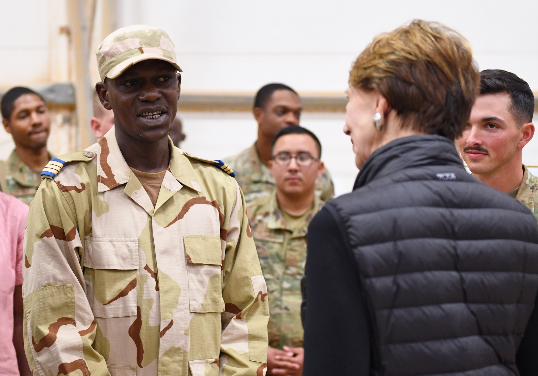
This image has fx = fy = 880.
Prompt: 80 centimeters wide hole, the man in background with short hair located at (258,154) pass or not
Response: yes

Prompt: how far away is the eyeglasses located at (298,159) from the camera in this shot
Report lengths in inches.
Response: 109.2 inches

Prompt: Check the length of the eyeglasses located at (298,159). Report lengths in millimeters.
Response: 150 millimeters

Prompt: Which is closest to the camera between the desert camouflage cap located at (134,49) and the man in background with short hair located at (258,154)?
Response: the desert camouflage cap

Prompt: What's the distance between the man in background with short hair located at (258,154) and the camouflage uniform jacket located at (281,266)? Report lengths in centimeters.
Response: 61.3 centimeters

